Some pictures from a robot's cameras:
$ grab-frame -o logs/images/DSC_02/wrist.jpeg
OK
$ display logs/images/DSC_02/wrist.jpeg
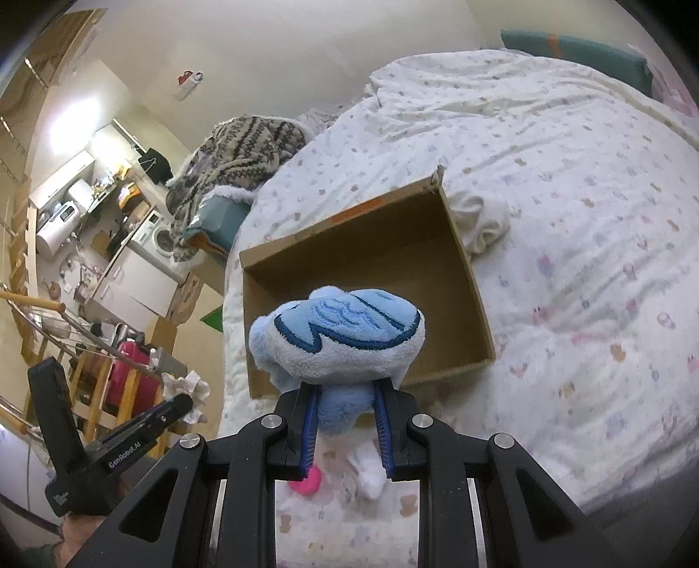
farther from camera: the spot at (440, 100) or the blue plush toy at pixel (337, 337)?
spot at (440, 100)
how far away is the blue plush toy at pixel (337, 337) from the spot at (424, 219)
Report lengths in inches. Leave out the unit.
9.9
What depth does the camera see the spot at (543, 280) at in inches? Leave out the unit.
11.0
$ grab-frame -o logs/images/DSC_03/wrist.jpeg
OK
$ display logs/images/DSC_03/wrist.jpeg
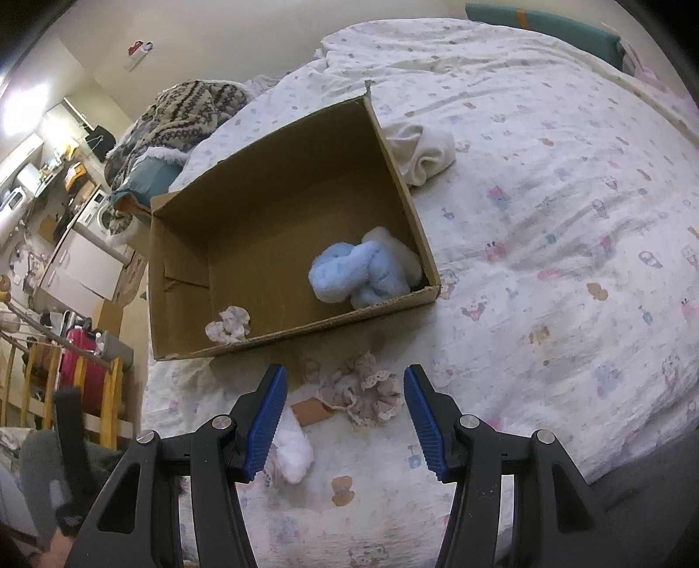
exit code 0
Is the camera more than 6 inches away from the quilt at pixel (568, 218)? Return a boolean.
true
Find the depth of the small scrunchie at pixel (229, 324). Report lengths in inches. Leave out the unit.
11.1
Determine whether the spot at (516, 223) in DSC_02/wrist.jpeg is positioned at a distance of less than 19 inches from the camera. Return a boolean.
true
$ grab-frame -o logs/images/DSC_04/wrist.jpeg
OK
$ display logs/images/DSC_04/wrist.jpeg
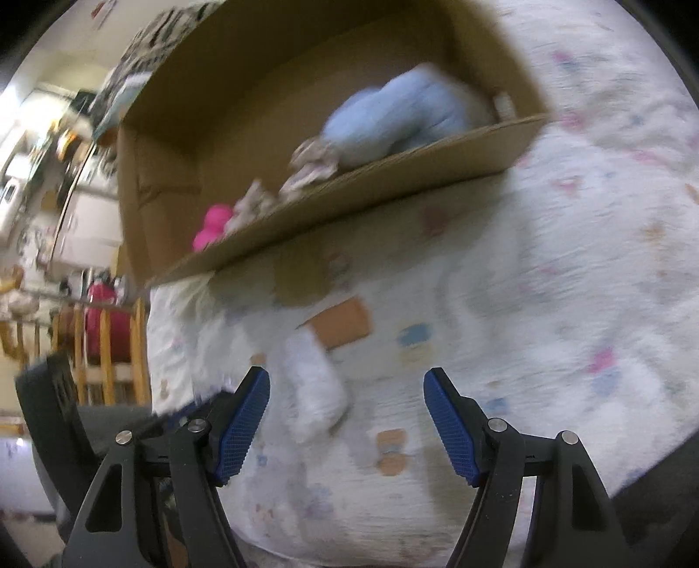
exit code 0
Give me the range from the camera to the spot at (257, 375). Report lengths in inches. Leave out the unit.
4.2
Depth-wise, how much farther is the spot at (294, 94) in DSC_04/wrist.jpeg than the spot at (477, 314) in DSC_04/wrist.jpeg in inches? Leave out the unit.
2.1
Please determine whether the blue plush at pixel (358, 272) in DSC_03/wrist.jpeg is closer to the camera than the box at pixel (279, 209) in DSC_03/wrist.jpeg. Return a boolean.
true
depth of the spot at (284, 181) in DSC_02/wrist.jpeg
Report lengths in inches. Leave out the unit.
31.2
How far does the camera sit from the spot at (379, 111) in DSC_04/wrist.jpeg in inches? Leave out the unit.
4.0
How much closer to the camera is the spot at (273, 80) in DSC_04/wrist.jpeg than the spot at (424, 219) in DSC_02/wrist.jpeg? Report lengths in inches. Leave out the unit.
4.6
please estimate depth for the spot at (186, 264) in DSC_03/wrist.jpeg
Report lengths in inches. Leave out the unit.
12.1
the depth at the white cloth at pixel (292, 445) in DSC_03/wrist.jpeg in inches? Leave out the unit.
7.9
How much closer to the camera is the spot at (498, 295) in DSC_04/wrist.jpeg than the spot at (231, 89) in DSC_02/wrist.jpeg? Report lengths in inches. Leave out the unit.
41.6
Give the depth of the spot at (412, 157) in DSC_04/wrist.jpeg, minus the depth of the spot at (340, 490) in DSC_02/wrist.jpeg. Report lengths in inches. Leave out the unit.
-7.4
